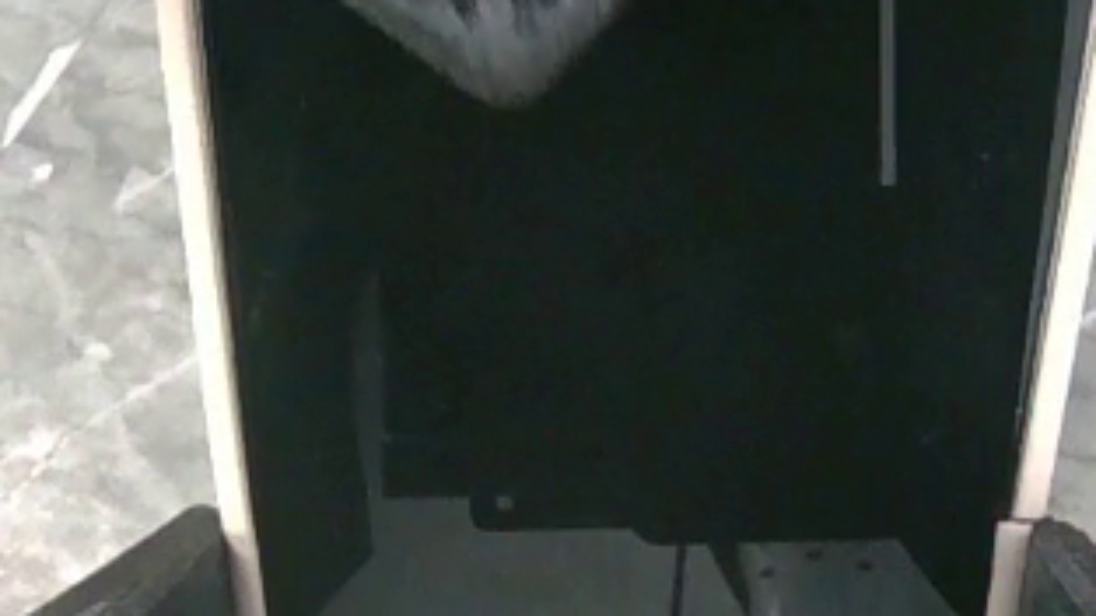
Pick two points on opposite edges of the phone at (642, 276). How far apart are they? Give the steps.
Actual size ≈ 7.4 cm
Endpoints: (190, 276), (1087, 276)
Size in the image = 1087 − 190 = 897 px
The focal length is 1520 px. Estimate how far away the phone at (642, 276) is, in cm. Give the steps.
Distance from the camera = focal length × actual size ÷ size in the image = 1520 × 7.4 ÷ 897 = 12.5 cm
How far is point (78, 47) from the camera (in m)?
0.25
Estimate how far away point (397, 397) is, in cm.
13.0
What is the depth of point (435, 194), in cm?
12.3
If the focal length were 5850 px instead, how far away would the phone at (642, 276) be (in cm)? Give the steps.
Distance from the camera = focal length × actual size ÷ size in the image = 5850 × 7.4 ÷ 897 = 48.3 cm
